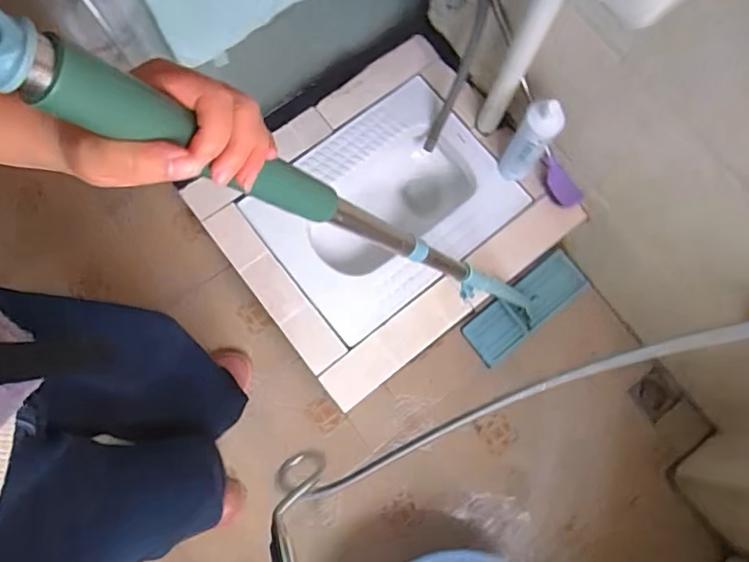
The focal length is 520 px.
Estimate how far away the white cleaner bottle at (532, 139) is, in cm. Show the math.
Edges: (555, 98), (511, 180)
Physical size ≈ 19.6 cm
Apparent size = sqrt((555 - 511)^2 + (180 - 98)^2) = 93 px
Depth = focal length * physical size / apparent size = 520 * 19.6 / 93 = 109.6 cm
